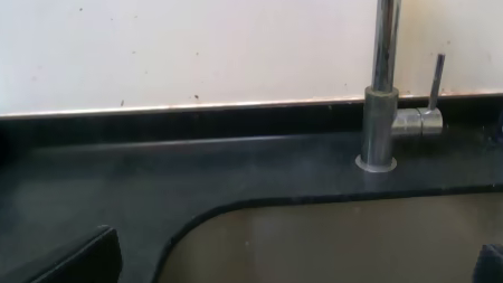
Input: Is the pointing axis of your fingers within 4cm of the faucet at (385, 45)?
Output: Nope
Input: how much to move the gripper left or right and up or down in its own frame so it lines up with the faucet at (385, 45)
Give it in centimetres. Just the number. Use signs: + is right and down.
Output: [9.3, 3.8]
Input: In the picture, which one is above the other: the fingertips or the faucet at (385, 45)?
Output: The faucet at (385, 45)
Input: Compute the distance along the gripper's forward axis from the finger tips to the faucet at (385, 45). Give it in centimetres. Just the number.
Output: 33.9
